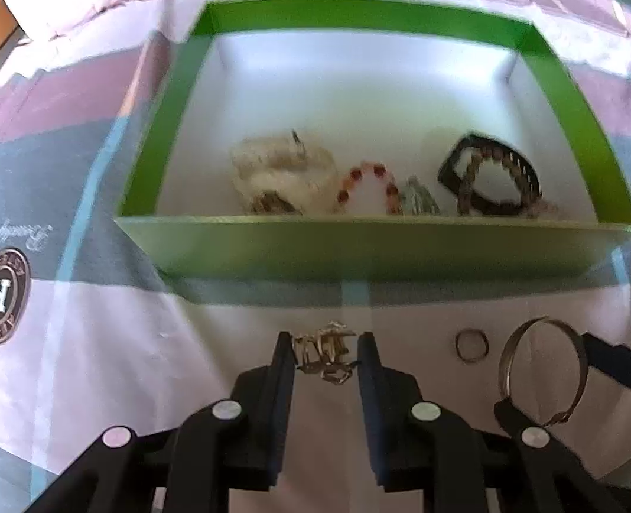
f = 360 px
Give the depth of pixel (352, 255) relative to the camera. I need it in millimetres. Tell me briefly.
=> Close to 174 millimetres.
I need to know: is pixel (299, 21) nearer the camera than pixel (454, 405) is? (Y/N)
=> N
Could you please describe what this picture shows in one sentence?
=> Black gripper jaws hold a small metallic piece of jewellery in front of an open green box with a white interior containing bracelets, all on a striped cloth.
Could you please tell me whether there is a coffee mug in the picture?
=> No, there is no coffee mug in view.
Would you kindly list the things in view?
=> Green box, bracelets, small rings, black grippers, striped cloth
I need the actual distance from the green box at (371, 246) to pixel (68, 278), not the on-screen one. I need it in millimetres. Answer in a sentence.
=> It's about 205 millimetres.
